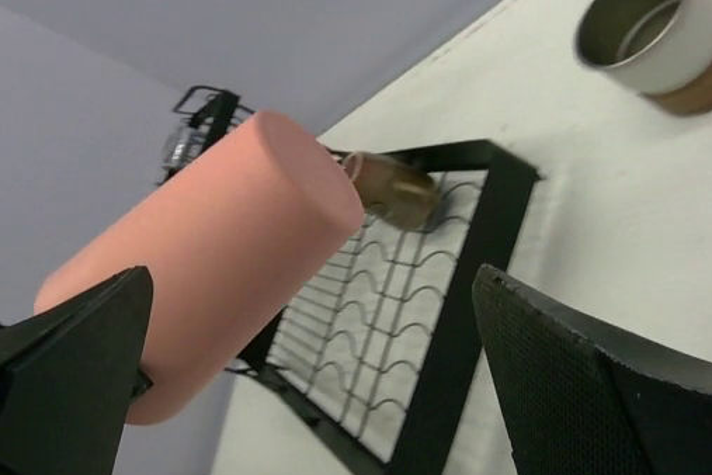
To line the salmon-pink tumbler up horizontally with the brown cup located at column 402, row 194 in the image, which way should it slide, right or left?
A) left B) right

B)

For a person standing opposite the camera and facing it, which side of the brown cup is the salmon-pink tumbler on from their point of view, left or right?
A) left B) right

B)

